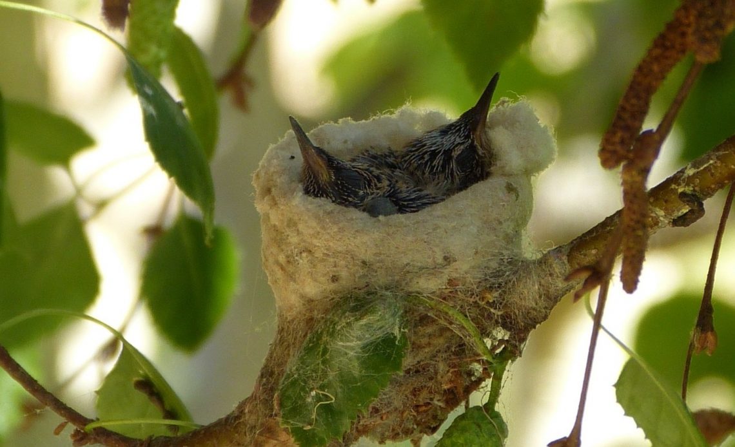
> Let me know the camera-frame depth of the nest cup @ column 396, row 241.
17.4 cm
